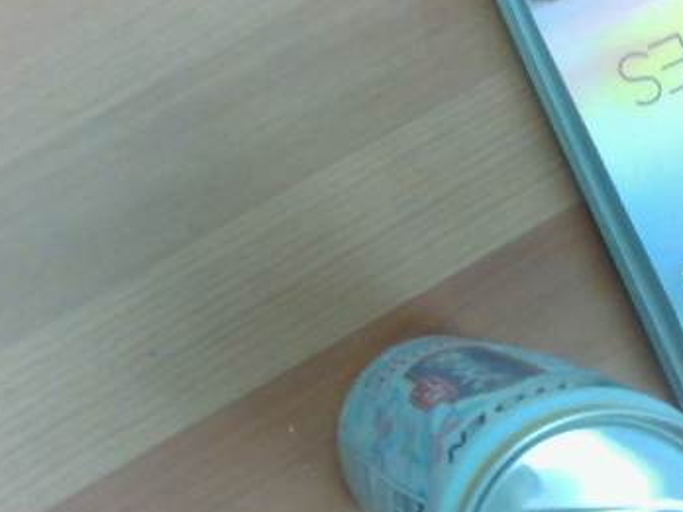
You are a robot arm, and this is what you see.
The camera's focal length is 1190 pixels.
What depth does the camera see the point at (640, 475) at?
Depth: 0.200 m.
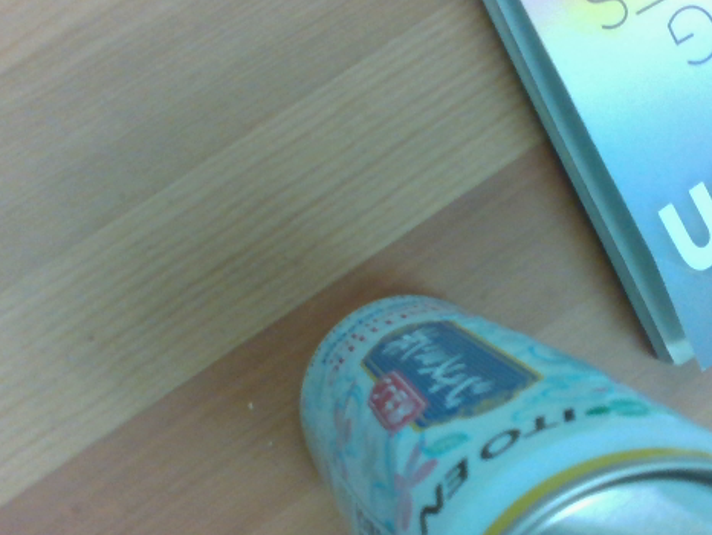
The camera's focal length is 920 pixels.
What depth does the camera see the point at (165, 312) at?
Depth: 0.229 m.
